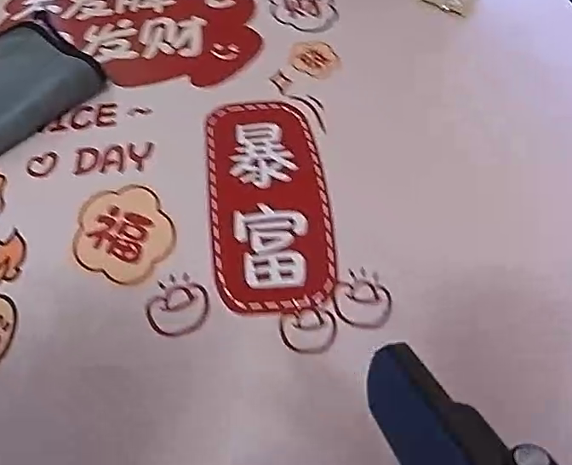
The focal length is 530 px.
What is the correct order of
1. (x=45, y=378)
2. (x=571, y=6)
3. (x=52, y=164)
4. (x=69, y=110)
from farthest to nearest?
1. (x=571, y=6)
2. (x=69, y=110)
3. (x=52, y=164)
4. (x=45, y=378)

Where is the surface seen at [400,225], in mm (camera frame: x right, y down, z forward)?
(94, -5, 416)

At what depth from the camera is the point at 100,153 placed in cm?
44.3

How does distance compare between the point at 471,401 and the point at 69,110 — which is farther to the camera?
the point at 69,110

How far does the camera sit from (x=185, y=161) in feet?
1.452

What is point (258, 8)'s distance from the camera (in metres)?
0.573

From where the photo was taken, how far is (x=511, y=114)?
19.41 inches

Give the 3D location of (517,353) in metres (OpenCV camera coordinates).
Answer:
(0.179, 0.091, 0.360)

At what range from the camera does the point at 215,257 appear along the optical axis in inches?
15.45

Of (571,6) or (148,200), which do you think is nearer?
(148,200)

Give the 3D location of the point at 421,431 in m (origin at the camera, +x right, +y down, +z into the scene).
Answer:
(0.029, 0.039, 0.096)

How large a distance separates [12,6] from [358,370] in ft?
2.046

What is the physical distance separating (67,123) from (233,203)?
19.0 cm

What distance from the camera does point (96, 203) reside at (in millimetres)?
414

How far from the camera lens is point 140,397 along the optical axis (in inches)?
12.99

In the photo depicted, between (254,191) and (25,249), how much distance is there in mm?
196

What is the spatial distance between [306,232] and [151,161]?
5.94 inches

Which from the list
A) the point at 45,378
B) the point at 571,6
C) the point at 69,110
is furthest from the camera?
the point at 571,6

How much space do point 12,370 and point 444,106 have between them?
1.478 ft

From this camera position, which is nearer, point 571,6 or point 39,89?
point 39,89

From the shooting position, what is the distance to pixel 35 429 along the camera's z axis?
0.309 meters

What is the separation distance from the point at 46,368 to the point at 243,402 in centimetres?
14.2

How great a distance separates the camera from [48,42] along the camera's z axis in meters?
0.514
